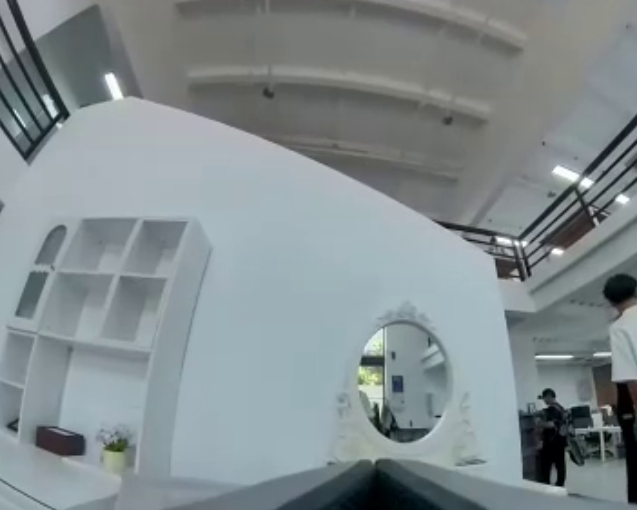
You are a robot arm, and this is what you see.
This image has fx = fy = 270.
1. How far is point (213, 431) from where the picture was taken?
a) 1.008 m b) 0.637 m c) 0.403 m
a
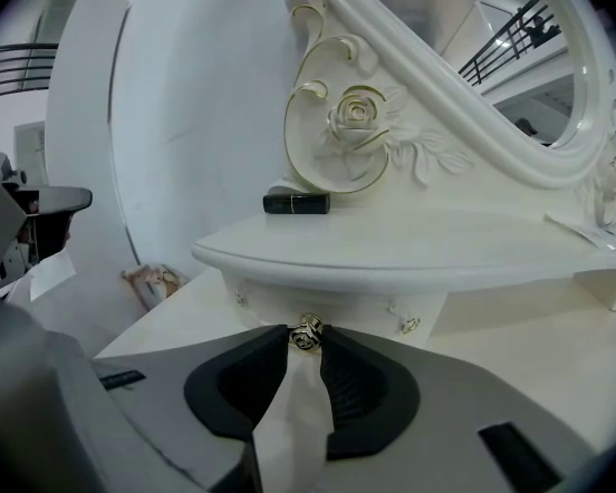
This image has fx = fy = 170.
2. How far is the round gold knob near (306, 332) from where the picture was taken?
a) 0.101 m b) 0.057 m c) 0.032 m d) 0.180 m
a
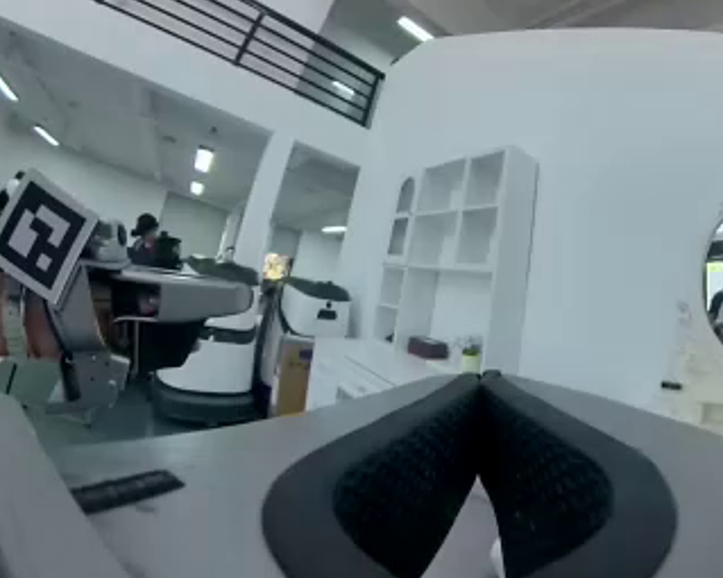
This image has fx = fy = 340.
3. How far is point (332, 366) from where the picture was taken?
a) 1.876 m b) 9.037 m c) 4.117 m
a
